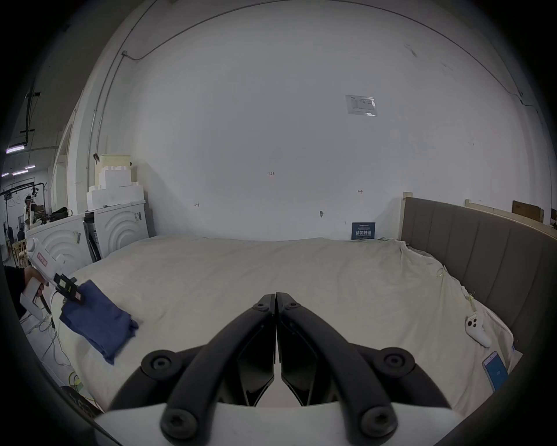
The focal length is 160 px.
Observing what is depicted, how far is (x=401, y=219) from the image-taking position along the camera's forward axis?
958 mm

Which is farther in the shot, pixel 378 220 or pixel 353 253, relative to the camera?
pixel 378 220

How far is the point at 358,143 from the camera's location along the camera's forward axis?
0.955m

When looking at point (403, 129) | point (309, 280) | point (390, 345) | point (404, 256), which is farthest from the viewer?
point (403, 129)

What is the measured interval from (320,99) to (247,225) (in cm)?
106.6

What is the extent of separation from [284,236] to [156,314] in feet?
3.054

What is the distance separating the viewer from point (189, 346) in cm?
29.4

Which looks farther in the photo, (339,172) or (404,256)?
(339,172)

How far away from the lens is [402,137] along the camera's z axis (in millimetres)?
871

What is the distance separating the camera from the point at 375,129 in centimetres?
90.4

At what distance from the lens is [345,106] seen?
2.975ft

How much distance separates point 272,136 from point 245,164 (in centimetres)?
28.0

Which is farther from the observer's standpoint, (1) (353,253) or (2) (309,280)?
(1) (353,253)

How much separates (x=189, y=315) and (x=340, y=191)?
1065 millimetres

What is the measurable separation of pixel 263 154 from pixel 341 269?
2.898 ft

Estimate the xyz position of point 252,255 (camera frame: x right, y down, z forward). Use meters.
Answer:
(-0.139, 0.171, 0.852)

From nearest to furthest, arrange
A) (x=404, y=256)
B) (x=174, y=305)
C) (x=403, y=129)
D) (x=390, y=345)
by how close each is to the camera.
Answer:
(x=390, y=345) → (x=174, y=305) → (x=404, y=256) → (x=403, y=129)

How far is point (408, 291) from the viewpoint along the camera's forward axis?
16.81 inches

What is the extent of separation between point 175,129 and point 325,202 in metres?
1.434

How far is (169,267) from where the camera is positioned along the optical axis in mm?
688

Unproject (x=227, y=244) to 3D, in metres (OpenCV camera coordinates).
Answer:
(-0.338, 0.139, 1.042)

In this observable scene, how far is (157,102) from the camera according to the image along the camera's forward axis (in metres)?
1.113

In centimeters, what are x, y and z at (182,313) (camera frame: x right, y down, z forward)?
(-30.1, 27.9, 40.6)
